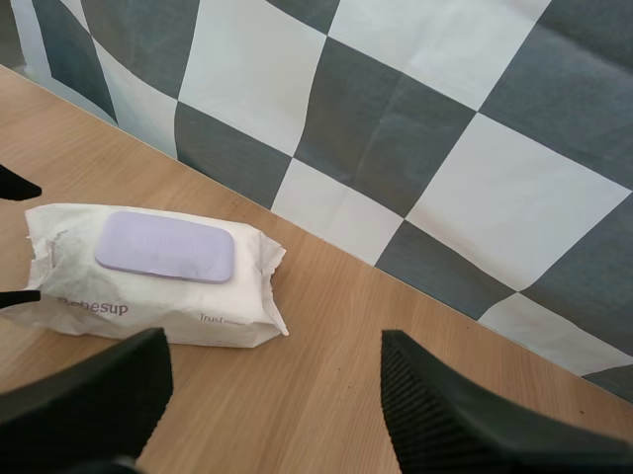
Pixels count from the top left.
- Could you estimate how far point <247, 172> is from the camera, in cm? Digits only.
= 49.5
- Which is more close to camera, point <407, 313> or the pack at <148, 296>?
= pack at <148, 296>
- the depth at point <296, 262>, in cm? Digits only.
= 47.0
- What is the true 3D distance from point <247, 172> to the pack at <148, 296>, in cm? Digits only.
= 23.6
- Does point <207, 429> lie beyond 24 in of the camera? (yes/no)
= no
